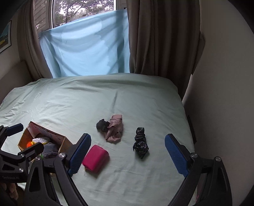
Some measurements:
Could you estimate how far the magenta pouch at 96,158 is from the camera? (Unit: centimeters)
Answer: roughly 27.8 cm
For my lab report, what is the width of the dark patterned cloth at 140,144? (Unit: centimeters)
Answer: roughly 4.7 cm
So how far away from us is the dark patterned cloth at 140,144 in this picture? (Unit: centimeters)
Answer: roughly 31.6 cm
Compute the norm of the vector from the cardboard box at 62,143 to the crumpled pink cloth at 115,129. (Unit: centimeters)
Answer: roughly 20.5 cm
